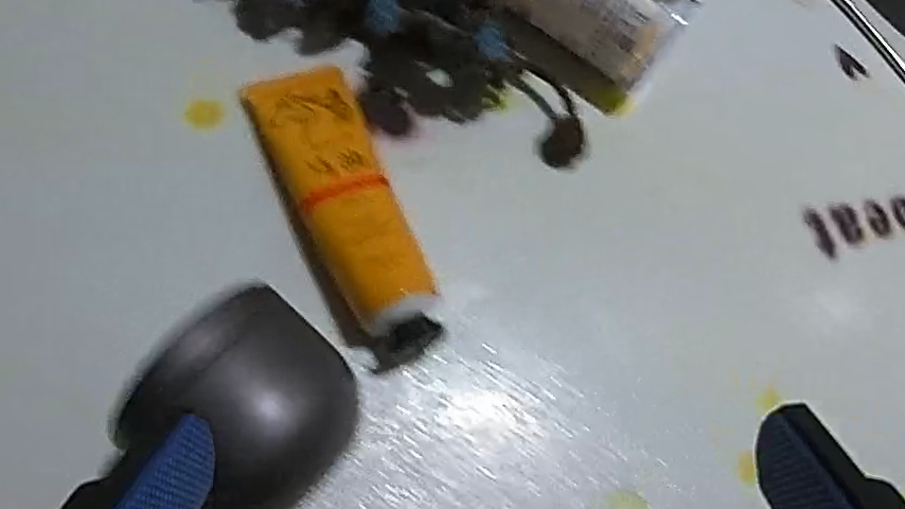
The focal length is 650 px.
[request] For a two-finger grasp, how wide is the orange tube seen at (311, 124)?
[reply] Just about 2.9 cm.
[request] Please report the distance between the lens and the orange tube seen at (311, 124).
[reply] 20.6 cm from the camera.
